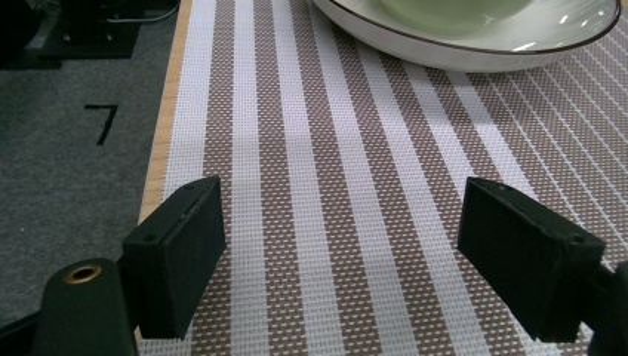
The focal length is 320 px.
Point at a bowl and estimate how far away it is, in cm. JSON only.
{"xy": [522, 40], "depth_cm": 18.4}
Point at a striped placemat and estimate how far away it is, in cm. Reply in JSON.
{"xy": [342, 135], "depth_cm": 14.2}
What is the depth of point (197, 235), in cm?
7.5
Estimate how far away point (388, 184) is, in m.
0.130
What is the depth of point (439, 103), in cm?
15.9
